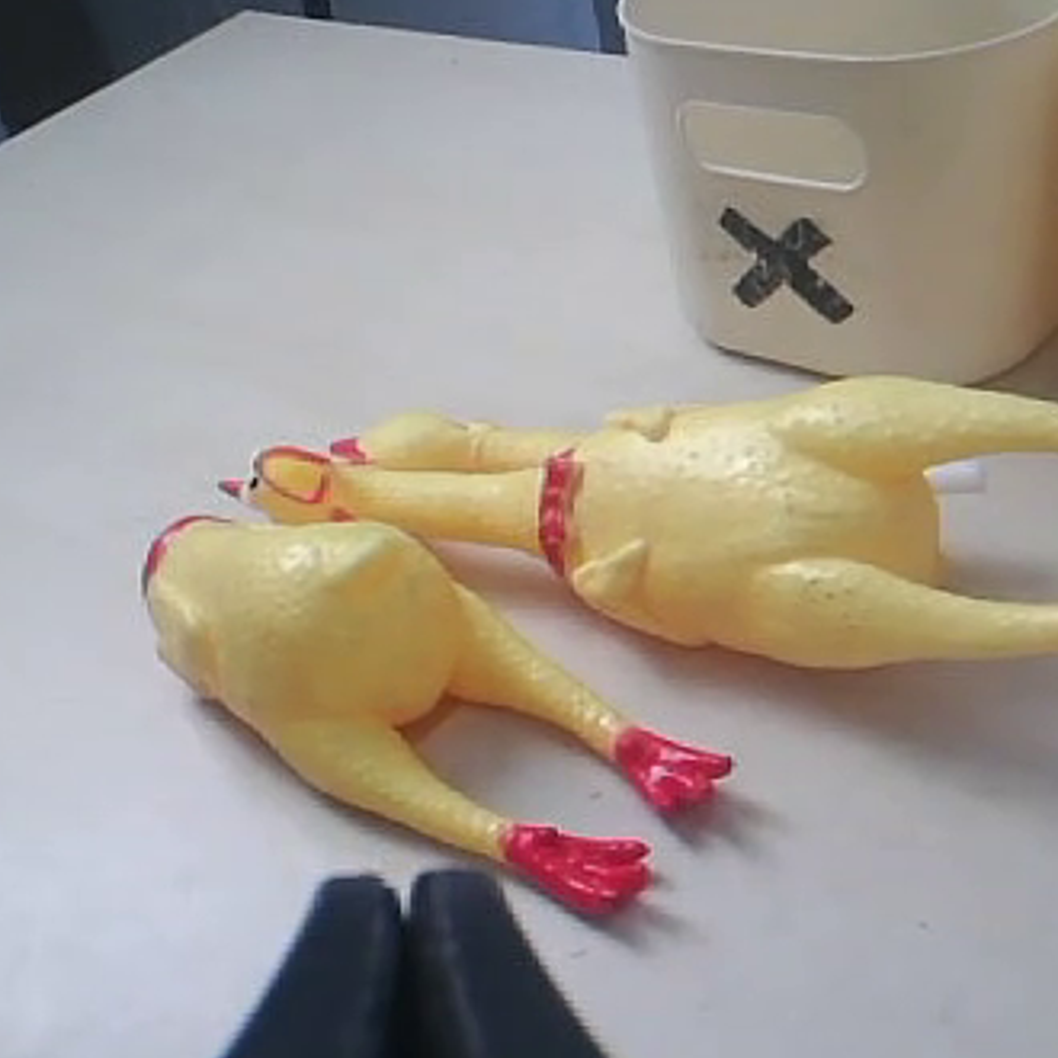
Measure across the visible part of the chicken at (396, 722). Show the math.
Actual size ≈ 8.4 cm
Endpoints: (343, 798), (483, 599)
Size in pixels = √((483 − 343)² + (798 − 599)²) = 243 px
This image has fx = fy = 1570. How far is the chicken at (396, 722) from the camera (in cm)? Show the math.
Distance = focal length × actual size / size in pixels = 1570 × 8.4 / 243 = 54.3 cm
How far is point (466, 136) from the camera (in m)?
0.94
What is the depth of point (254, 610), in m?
0.52
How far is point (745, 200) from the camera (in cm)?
61.4
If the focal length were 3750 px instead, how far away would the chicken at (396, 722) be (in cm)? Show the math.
Distance = focal length × actual size / size in pixels = 3750 × 8.4 / 243 = 129.6 cm
